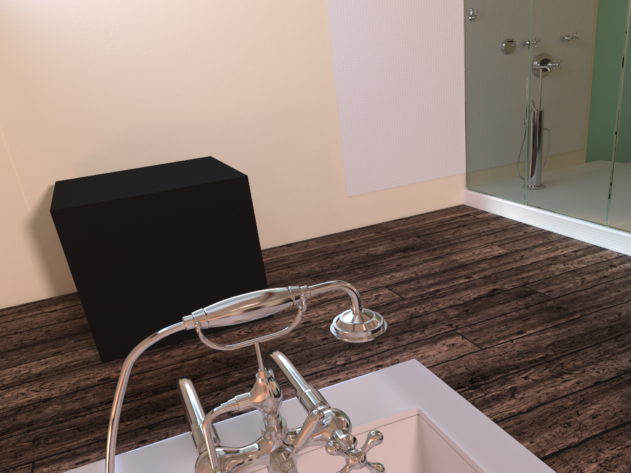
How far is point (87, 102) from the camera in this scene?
3.22 m

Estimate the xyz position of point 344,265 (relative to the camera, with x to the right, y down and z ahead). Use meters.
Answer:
(0.18, 0.04, 3.49)

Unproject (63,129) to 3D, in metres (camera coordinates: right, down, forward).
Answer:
(-1.48, -0.76, 3.21)

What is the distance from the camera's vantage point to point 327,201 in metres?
4.02

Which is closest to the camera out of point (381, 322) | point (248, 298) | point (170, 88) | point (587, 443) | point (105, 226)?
point (248, 298)

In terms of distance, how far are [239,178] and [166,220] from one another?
39 cm

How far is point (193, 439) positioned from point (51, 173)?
2.99 metres

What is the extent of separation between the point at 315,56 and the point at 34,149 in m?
1.85

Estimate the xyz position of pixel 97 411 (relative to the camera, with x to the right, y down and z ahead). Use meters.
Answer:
(-0.90, 0.63, 2.25)

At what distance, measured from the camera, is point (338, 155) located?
3.94m

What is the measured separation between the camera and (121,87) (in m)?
3.27

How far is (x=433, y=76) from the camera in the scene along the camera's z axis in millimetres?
4040

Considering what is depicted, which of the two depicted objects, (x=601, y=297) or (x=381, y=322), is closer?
(x=381, y=322)

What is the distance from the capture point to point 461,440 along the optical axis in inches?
35.3

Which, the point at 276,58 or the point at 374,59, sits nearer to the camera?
the point at 276,58

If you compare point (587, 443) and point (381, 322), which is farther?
point (587, 443)

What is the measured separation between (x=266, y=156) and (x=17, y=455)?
2.35m

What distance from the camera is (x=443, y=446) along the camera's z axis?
3.05ft

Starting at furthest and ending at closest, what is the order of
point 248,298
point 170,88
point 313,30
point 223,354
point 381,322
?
point 313,30, point 170,88, point 223,354, point 381,322, point 248,298

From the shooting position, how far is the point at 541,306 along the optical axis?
106 inches

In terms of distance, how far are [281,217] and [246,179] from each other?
1.35 metres

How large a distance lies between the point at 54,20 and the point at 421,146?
2.58 meters

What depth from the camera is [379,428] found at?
3.18 ft
